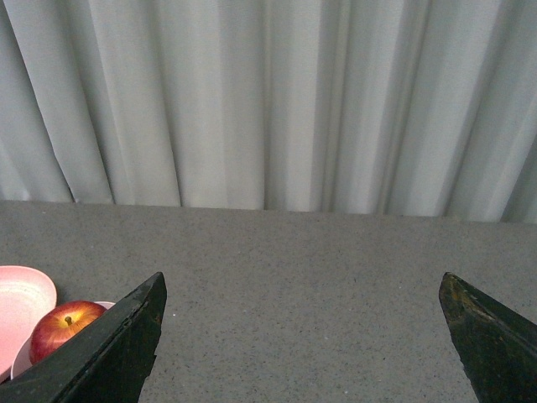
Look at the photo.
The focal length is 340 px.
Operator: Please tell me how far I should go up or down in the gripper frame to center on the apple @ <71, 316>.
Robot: Shift 0.191 m down.
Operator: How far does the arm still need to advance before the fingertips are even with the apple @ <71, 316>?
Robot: I'd say 0.153 m.
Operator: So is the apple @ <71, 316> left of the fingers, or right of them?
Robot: I'm going with left.
